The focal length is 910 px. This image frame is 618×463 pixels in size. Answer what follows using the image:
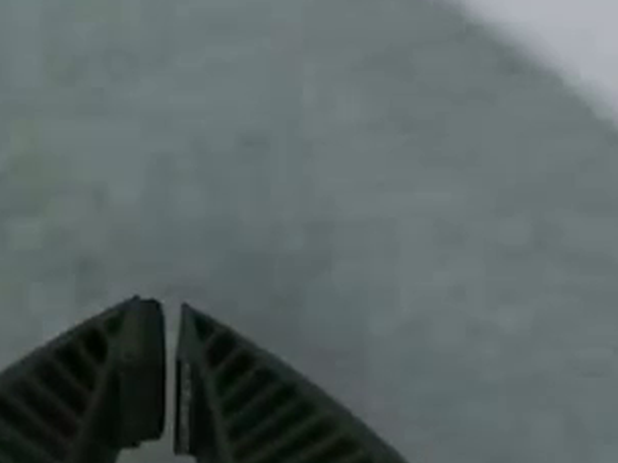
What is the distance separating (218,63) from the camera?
0.438 metres

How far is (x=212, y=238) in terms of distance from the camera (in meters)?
0.410

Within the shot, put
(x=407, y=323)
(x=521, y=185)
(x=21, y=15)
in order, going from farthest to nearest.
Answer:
(x=521, y=185) → (x=407, y=323) → (x=21, y=15)

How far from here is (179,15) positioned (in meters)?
0.433

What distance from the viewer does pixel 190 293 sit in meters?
0.396

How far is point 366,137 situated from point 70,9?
0.166 m

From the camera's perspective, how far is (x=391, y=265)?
0.462 meters

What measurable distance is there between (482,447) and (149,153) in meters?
0.215

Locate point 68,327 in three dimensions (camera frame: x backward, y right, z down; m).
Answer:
(-0.361, -0.096, 0.038)

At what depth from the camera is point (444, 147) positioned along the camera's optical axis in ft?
1.658

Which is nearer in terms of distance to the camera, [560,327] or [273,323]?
[273,323]

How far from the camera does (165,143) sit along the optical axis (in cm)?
40.9

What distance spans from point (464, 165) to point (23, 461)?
432 millimetres

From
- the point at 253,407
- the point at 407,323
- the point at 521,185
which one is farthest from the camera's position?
the point at 521,185

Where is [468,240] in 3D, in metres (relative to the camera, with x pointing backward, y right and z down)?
(-0.496, 0.084, 0.004)

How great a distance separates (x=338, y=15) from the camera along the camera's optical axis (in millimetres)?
491

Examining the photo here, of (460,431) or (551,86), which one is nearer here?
(460,431)

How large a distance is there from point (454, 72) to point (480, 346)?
15.6 cm

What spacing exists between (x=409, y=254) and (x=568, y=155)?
0.483 ft

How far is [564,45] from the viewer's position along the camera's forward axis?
57.1cm

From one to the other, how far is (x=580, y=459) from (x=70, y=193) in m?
0.296

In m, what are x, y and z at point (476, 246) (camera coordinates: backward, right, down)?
(-0.498, 0.088, 0.008)

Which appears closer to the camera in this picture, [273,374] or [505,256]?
[273,374]
